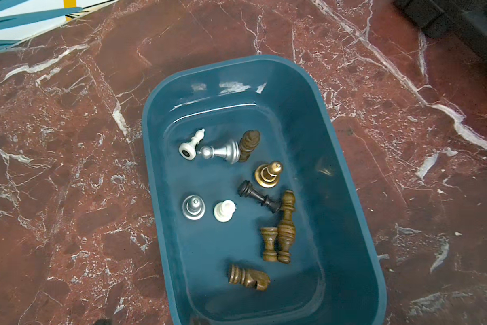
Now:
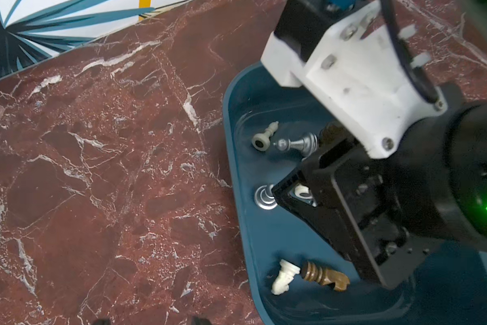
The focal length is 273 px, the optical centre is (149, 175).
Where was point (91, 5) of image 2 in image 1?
[9, 6]
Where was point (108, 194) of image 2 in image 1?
[37, 212]
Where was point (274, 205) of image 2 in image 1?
[200, 215]
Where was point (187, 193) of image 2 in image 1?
[118, 206]
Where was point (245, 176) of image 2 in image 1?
[173, 186]
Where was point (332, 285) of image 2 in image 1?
[255, 285]
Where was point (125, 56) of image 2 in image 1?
[51, 61]
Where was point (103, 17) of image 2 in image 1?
[25, 19]
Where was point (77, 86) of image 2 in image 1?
[0, 96]
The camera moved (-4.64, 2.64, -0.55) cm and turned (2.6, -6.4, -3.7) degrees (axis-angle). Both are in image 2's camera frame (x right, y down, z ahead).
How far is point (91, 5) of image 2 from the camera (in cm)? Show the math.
In image 1: (9, 6)
Lens distortion: small, but non-square pixels can throw off triangulation
Depth by eye: about 38.7 cm
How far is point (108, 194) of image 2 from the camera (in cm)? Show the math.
In image 1: (37, 212)
Lens distortion: small
With the camera's turn undone = (37, 212) rotated by (-2.6, 6.4, 3.7) degrees = (68, 217)
Parallax in x = 68 - 108 = -40 px
Pixels from centre = 68 - 149 = -81 px
Depth = (focal length * move right - pixels from centre * move ahead) / parallax = (273 * (-4.64) - (-81) * (-0.55)) / (-40) = (-1266.72 - 44.55) / (-40) = -1311.27 / (-40) = 32.8 cm
